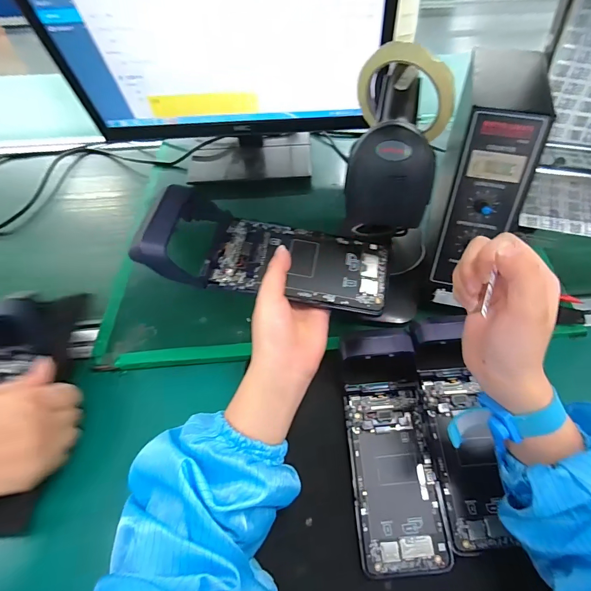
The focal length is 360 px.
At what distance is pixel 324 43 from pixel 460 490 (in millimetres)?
554

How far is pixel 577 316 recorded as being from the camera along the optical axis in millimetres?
419

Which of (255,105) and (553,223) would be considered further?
(255,105)

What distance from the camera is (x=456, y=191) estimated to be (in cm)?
34.9

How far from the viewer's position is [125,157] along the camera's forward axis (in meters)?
0.758

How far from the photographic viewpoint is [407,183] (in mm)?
280

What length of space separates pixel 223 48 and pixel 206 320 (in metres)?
0.363

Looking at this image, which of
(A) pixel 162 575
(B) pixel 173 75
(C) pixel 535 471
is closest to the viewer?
(C) pixel 535 471

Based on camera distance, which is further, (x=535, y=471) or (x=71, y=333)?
(x=71, y=333)

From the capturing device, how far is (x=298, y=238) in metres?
0.353

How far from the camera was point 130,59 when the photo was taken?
1.631 ft

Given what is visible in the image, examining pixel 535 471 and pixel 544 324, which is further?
pixel 535 471

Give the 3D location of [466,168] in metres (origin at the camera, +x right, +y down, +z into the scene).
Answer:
(0.166, -0.122, 0.335)

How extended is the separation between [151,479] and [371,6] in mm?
551

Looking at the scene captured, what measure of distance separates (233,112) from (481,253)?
457 millimetres

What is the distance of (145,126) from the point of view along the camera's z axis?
1.937ft

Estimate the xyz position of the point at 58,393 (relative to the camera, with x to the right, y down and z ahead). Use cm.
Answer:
(-22.5, 9.4, 37.4)

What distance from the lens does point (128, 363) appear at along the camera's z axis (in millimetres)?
458

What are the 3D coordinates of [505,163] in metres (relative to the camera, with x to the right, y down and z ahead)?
(0.196, -0.123, 0.321)

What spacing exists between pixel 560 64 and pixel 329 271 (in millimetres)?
316

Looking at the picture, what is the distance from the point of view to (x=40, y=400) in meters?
0.356

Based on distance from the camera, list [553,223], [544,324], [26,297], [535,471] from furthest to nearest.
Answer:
[26,297], [553,223], [535,471], [544,324]

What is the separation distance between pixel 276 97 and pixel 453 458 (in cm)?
52.6
